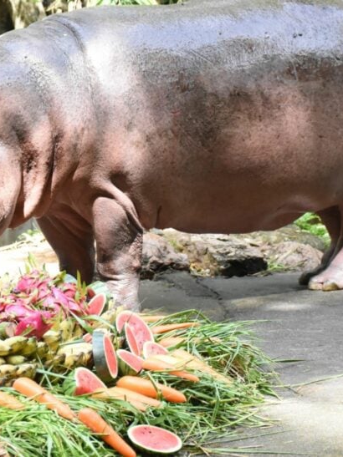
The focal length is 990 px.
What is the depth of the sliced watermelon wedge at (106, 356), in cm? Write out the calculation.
Edge pixels: (100, 329), (109, 383)
Real span ~ 17.6 cm
Span in pixels = sqrt((109 - 100)**2 + (383 - 329)**2) = 55 px
Distance = focal length * real span / span in pixels = 990 * 17.6 / 55 = 316.8 cm
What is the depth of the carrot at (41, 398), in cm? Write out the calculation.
Edge pixels: (14, 381), (76, 416)
Real span ~ 21.2 cm
Span in pixels = sqrt((76 - 14)**2 + (416 - 381)**2) = 71 px
Distance = focal length * real span / span in pixels = 990 * 21.2 / 71 = 295.6 cm
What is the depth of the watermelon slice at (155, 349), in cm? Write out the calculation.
Edge pixels: (142, 354), (168, 350)
Real span ~ 9.2 cm
Span in pixels = sqrt((168 - 142)**2 + (354 - 350)**2) = 26 px
Distance = focal length * real span / span in pixels = 990 * 9.2 / 26 = 350.3 cm
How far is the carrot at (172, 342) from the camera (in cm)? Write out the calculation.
Edge pixels: (158, 343), (184, 339)
Real span ~ 9.7 cm
Span in pixels = sqrt((184 - 158)**2 + (343 - 339)**2) = 26 px
Distance = focal length * real span / span in pixels = 990 * 9.7 / 26 = 369.3 cm
